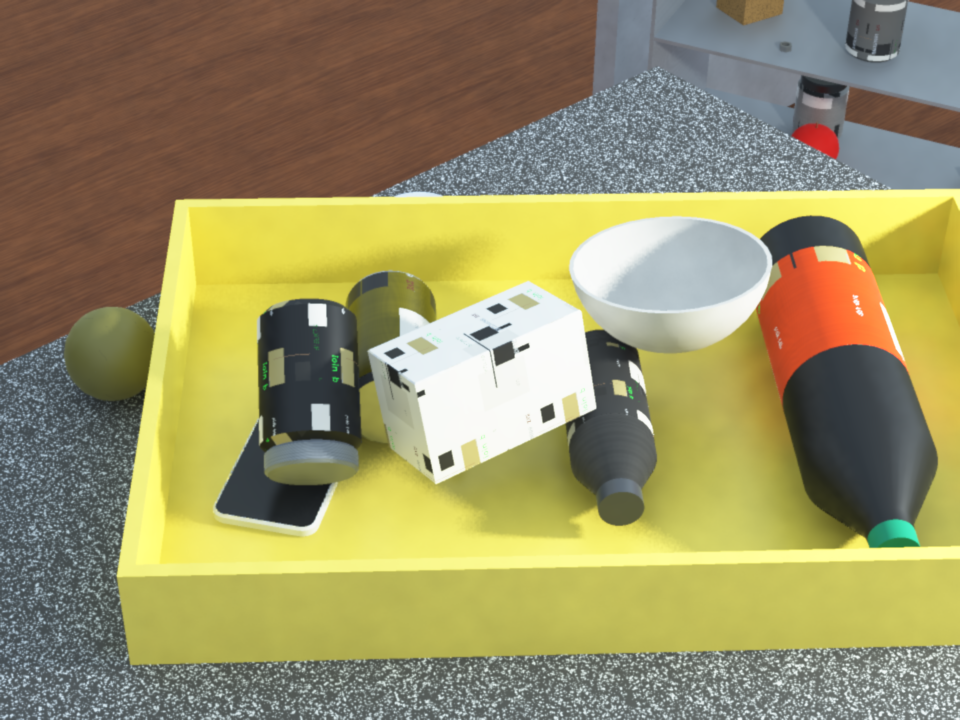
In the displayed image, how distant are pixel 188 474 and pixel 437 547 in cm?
18.4

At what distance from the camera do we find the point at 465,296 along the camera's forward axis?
4.655 feet

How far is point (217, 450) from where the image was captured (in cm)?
127.4

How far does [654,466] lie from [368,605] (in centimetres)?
23.5

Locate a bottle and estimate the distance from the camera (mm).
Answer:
(844,382), 1204 mm

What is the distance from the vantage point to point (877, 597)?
43.83 inches

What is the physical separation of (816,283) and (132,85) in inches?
92.17

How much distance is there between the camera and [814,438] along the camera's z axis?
46.84 inches

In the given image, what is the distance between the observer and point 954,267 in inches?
55.37

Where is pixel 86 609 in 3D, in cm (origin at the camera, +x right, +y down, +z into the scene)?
(-24.7, 15.7, 115.7)

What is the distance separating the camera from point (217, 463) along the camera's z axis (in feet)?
4.144

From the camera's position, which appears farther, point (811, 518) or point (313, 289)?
point (313, 289)

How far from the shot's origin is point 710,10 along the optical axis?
271.0 cm

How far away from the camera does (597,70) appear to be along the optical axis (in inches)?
118.54

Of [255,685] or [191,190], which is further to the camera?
[191,190]

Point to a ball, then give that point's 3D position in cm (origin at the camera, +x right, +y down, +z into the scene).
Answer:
(109,353), at (-25.6, -0.4, 127.5)

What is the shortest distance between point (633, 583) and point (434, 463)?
15.7 cm

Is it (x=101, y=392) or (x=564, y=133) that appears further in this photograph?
(x=564, y=133)

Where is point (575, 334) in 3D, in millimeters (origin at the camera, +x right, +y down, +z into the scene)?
(62, -17, 1196)
